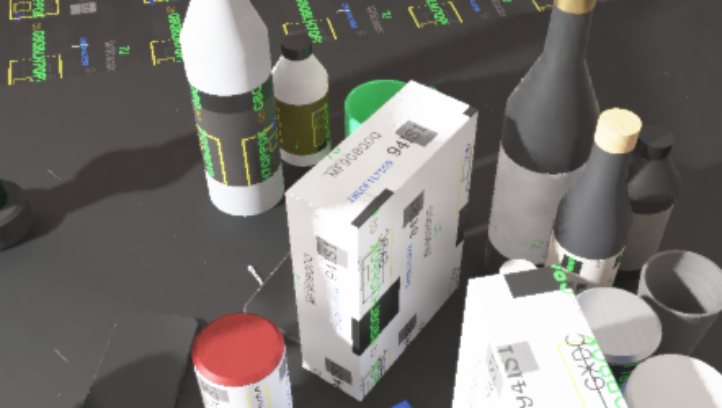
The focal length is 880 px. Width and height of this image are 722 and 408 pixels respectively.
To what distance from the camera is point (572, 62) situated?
66.2 cm

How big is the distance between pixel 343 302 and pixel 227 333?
8.8 cm

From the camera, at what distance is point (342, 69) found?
106.5 centimetres

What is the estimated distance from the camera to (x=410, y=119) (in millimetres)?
664

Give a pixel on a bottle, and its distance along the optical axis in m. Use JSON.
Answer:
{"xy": [597, 208], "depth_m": 0.664}

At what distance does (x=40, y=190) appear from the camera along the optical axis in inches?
36.22

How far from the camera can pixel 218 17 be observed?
0.748m

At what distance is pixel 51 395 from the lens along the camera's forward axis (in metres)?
0.740

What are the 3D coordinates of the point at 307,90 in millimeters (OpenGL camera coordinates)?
(-51, 111, -878)

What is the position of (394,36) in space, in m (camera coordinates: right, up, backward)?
(0.043, 0.208, -1.113)

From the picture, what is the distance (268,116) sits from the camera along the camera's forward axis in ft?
2.713

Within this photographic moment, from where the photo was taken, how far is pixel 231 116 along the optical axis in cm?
80.2

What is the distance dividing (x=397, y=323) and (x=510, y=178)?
15.4 cm
